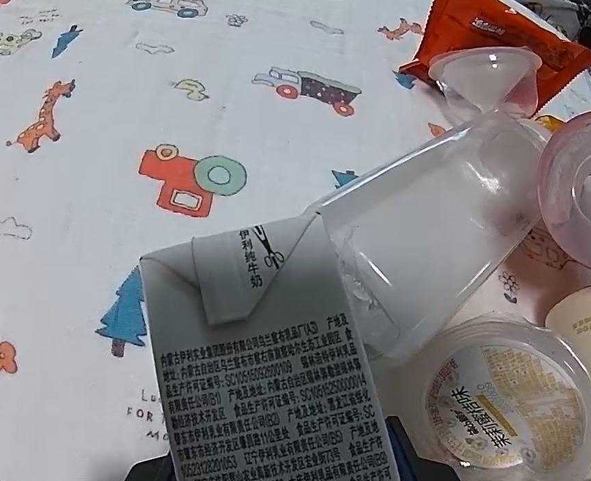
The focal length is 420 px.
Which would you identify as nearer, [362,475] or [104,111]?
[362,475]

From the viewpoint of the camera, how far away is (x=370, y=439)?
0.245 ft

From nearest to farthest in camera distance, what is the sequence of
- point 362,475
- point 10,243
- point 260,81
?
point 362,475
point 10,243
point 260,81

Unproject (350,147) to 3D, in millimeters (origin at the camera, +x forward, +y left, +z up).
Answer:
(201, -26, 45)

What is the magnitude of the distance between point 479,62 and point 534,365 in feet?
0.55

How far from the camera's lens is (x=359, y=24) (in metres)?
0.27

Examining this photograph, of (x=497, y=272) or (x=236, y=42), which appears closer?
(x=497, y=272)

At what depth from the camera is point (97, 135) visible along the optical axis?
0.17 meters

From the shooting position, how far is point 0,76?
0.19 metres

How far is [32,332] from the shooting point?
126 mm

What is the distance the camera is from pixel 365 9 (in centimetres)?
28.9

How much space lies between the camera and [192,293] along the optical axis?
3.30 inches

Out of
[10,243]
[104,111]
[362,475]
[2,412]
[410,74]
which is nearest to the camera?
[362,475]

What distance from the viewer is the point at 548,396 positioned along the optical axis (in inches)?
4.01

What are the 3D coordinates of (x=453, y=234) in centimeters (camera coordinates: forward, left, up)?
(13.4, -5.2, 0.3)

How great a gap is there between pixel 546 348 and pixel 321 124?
146 millimetres

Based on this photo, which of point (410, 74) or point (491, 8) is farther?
point (410, 74)

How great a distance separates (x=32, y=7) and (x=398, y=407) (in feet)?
1.09

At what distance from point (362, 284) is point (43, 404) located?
0.11 m

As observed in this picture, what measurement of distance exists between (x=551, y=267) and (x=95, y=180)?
0.23m

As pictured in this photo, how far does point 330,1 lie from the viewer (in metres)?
0.28

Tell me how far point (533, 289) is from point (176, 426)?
184mm

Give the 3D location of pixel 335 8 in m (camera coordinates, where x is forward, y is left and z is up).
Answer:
(0.278, -0.029, 0.173)
